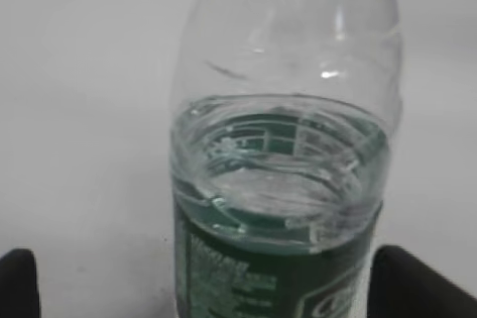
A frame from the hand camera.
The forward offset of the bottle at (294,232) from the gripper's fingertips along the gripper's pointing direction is 0.2 inches.
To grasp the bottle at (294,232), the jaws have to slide right.
